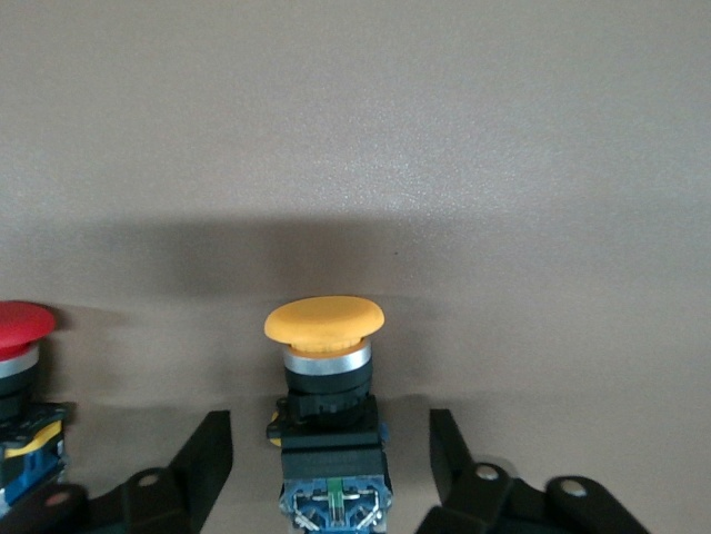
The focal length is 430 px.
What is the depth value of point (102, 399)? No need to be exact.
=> Roughly 17 cm.
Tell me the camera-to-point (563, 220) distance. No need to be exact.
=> Roughly 16 cm from the viewpoint.
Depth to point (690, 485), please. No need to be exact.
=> Roughly 18 cm from the viewpoint.
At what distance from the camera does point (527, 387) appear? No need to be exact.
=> It's 17 cm away.
